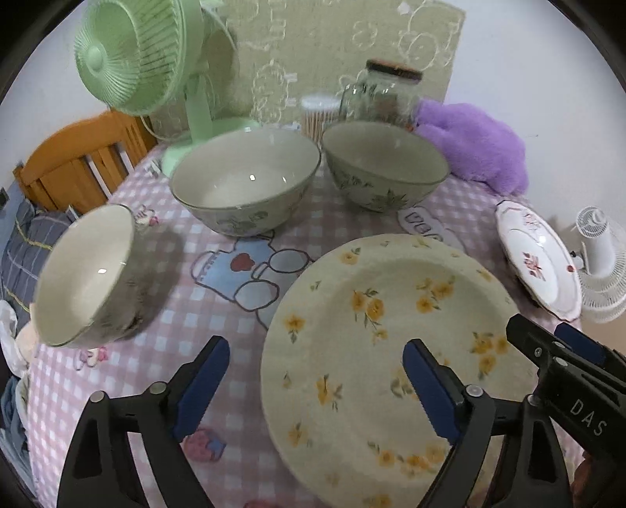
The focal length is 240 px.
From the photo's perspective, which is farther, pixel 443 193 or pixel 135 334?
pixel 443 193

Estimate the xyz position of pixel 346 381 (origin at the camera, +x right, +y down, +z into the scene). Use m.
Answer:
(0.021, 0.072, 0.146)

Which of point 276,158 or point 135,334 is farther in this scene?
point 276,158

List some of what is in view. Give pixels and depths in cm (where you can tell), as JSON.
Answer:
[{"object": "large bowl", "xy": [242, 183], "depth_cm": 21.4}, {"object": "glass jar", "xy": [385, 95]}, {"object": "green fan", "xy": [144, 54]}, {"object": "small bowl", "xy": [84, 277]}]

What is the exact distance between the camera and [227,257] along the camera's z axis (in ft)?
0.666

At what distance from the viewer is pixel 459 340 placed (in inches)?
6.38

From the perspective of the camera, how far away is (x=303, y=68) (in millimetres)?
274

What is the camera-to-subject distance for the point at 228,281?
0.621 feet

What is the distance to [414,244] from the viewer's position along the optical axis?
0.586 ft

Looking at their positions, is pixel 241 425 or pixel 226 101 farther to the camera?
pixel 226 101

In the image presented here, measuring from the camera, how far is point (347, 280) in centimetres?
16.1

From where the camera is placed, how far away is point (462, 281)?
16.8 centimetres

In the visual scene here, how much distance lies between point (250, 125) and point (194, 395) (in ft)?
1.208

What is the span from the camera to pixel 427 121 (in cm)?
27.8

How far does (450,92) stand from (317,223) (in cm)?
33.3

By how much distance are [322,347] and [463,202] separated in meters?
0.269

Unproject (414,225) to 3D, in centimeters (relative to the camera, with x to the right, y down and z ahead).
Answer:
(10.4, -5.0, 23.4)

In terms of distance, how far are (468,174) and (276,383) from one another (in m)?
0.360
